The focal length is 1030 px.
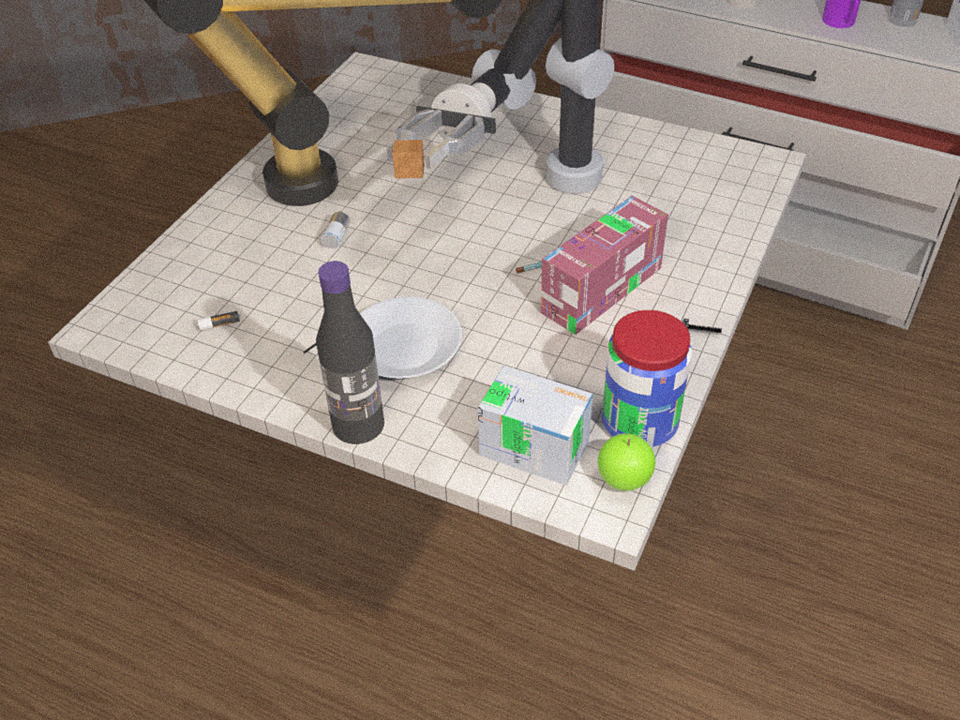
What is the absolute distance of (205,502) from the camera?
7.455 ft

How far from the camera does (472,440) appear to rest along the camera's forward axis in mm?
1159

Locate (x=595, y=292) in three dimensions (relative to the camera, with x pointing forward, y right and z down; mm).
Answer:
(1253, 141, -83)

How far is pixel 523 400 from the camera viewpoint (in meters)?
1.09

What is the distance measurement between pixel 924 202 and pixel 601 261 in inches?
52.61

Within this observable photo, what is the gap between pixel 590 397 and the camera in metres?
1.09

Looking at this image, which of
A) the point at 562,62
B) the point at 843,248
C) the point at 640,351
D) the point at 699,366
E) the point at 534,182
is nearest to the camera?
the point at 640,351

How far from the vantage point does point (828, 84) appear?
226.7 centimetres

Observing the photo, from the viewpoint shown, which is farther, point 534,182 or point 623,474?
point 534,182

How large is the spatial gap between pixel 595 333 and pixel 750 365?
1.36 metres

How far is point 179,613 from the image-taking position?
2.08 m

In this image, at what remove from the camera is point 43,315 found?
2.71m

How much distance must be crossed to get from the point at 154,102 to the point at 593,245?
8.439 ft

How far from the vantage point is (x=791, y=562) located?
84.01 inches

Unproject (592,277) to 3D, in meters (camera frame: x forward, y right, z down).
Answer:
(1.228, 0.133, -0.098)

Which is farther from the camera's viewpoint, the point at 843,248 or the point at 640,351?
the point at 843,248

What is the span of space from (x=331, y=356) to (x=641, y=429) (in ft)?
1.12
